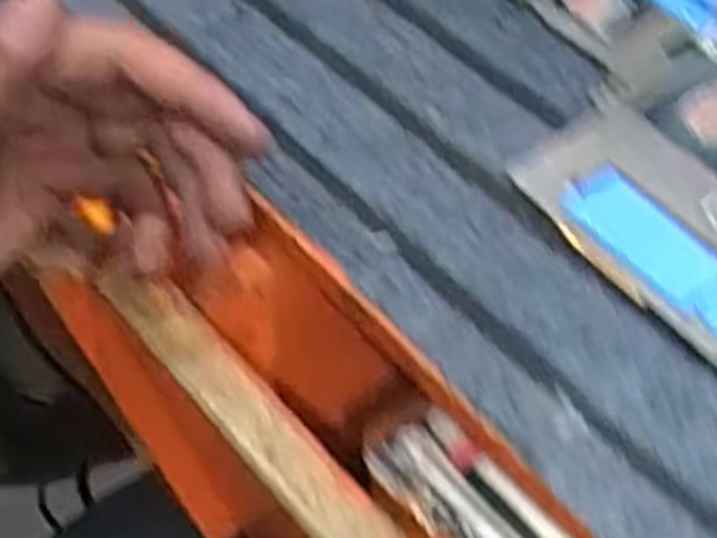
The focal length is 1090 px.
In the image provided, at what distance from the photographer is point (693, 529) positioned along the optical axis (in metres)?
0.270

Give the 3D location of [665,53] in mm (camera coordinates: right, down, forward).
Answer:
(105, -74, 365)

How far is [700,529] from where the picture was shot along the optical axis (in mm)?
269

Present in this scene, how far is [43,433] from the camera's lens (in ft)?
3.943

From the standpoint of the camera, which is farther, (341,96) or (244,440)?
(341,96)

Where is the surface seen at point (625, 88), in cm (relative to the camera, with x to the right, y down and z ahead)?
(8.9, -6.0, 36.0)

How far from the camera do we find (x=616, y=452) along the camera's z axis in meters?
0.287

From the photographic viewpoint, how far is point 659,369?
0.986ft

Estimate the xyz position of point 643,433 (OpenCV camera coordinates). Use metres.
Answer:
(0.077, 0.045, 0.288)

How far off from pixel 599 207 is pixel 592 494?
0.316 feet

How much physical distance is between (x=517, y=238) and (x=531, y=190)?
0.018m

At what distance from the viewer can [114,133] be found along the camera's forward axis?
35.4 centimetres

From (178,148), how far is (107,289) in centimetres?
5.1

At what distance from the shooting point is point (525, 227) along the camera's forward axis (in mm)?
337

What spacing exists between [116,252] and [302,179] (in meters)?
0.065

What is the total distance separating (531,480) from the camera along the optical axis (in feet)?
0.941

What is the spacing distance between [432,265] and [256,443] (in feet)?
0.245

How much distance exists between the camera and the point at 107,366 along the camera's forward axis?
0.404 m

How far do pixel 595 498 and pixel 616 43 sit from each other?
6.65 inches
